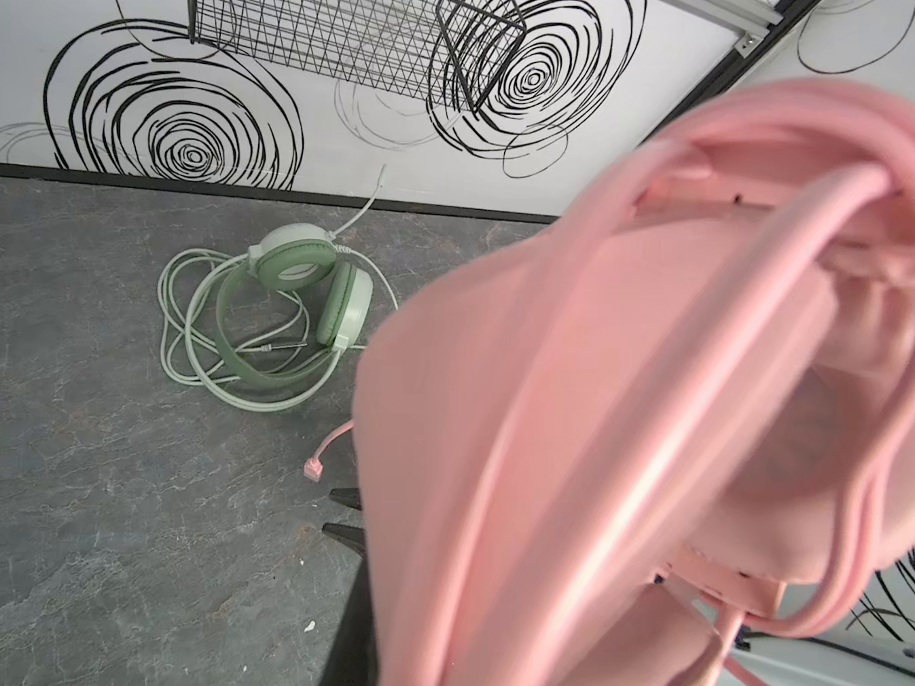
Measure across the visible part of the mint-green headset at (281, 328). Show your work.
Actual size ≈ 18.5 cm
Edge pixels: (257, 244), (303, 400)
Apparent size = √((303 - 257)² + (400 - 244)²) = 163 px
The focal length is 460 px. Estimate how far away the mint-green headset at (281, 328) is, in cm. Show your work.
Depth = focal length · actual size / apparent size = 460 · 18.5 / 163 = 52.2 cm
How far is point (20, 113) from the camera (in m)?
0.540
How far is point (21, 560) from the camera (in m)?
0.394
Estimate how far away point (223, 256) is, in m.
0.604
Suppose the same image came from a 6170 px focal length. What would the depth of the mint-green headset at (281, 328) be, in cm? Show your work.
Depth = focal length · actual size / apparent size = 6170 · 18.5 / 163 = 700.3 cm
